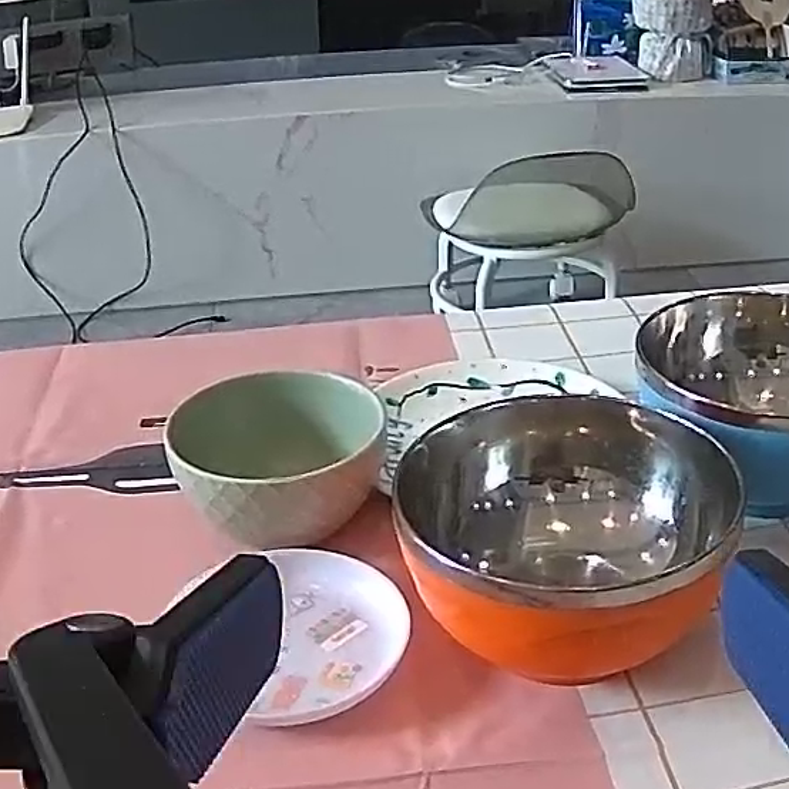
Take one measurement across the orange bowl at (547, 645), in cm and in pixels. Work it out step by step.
Actual size ≈ 9.0 cm
Edges: (423, 604), (689, 632)
Size in pixels = √((689 − 423)² + (632 − 604)²) = 267 px
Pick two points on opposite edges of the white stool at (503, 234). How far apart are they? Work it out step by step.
Actual size ≈ 25.3 cm
Edges: (438, 242), (622, 220)
Size in pixels = √((622 − 438)² + (242 − 220)²) = 185 px
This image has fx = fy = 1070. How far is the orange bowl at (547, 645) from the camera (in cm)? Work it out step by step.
Distance = focal length × actual size / size in pixels = 1070 × 9.0 / 267 = 36.1 cm
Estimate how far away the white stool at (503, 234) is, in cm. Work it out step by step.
Distance = focal length × actual size / size in pixels = 1070 × 25.3 / 185 = 146.3 cm
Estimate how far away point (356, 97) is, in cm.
161.7
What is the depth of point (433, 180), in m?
1.604
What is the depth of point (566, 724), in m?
0.349
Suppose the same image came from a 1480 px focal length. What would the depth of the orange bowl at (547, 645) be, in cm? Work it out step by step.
Distance = focal length × actual size / size in pixels = 1480 × 9.0 / 267 = 49.9 cm
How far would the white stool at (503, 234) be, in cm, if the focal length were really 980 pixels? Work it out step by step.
Distance = focal length × actual size / size in pixels = 980 × 25.3 / 185 = 134.0 cm
